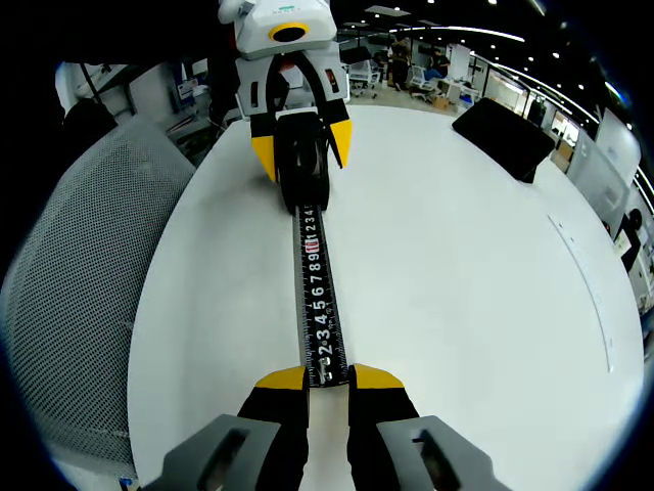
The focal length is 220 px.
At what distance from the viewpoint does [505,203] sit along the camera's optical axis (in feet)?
0.719

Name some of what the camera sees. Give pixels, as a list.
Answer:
- grey mesh chair (82, 266)

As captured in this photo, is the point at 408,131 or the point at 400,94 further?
the point at 400,94

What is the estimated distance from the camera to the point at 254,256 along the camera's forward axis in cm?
18.3

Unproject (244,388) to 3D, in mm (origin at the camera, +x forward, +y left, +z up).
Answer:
(119, 57, -86)

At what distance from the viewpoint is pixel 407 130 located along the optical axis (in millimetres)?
352

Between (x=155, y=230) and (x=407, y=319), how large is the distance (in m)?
0.314

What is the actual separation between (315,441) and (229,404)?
0.203 ft

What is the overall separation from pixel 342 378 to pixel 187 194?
30.6 cm

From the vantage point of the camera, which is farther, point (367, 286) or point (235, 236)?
point (235, 236)

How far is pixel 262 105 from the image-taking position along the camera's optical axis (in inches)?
6.20

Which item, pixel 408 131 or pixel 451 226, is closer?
pixel 451 226

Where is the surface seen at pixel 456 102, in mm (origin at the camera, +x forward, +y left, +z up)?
(2807, -2434, 3002)

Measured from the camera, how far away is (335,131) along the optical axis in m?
0.178

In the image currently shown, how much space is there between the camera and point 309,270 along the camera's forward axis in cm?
15.7

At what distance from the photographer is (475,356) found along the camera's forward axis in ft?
0.396

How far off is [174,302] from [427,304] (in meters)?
0.215

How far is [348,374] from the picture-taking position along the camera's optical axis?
4.25 inches
